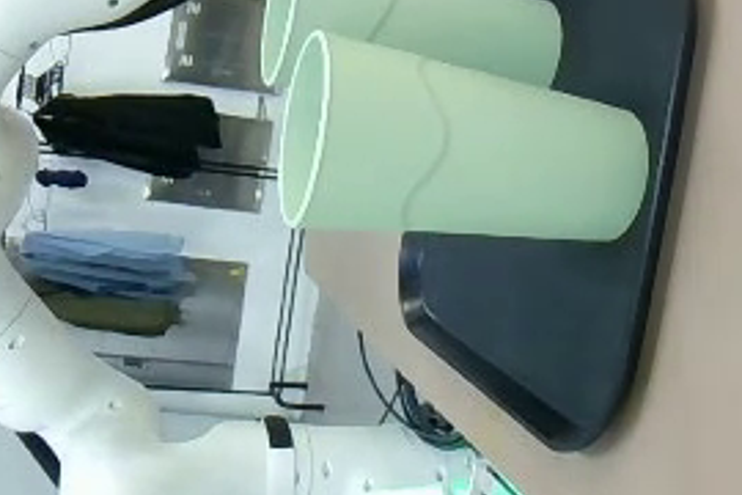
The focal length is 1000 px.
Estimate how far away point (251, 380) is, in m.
4.441
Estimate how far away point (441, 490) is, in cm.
96.9
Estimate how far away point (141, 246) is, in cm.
413.5
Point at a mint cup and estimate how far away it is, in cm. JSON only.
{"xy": [430, 12], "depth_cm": 51.3}
